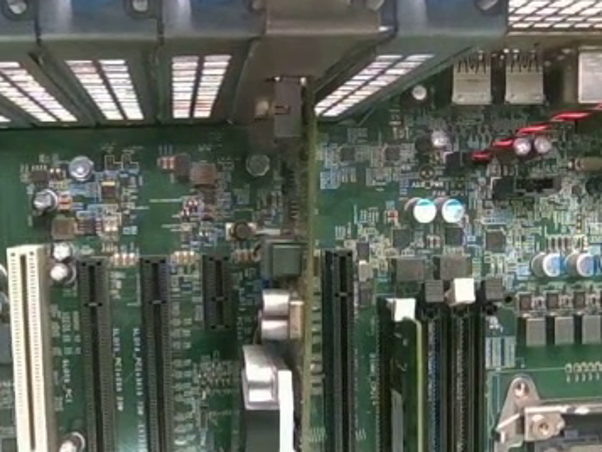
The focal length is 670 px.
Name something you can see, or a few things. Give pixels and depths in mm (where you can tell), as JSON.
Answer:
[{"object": "gpu", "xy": [268, 427]}, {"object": "green motherboard", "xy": [508, 235], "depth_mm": 244}]

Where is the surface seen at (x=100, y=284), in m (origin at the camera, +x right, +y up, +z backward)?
(-0.067, -0.019, -0.215)

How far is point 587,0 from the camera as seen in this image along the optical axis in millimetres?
178

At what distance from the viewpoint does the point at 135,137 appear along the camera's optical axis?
220mm

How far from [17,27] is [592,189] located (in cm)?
20.8

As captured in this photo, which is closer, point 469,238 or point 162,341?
point 162,341

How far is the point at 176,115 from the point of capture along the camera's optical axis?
0.203 metres

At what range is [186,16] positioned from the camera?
0.114 meters

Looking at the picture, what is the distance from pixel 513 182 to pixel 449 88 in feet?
0.136

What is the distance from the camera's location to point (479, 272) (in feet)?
0.793

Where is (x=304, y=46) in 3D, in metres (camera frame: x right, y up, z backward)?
(0.000, 0.034, -0.128)

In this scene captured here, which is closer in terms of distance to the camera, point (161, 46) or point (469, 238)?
point (161, 46)

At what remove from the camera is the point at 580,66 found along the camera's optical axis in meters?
0.217

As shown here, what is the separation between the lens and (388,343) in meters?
0.228

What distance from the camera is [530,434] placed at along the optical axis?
0.242m

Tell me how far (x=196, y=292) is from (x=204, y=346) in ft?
0.062

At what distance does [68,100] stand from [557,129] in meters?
0.168

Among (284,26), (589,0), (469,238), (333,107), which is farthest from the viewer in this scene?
(469,238)
